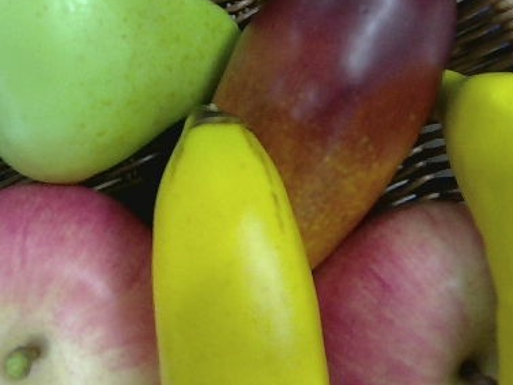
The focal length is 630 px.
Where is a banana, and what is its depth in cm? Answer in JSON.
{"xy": [240, 336], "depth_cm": 12.5}
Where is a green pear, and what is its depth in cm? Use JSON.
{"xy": [89, 52], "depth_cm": 16.8}
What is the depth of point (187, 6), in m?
0.184
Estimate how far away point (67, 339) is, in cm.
16.5
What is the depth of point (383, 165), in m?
0.172
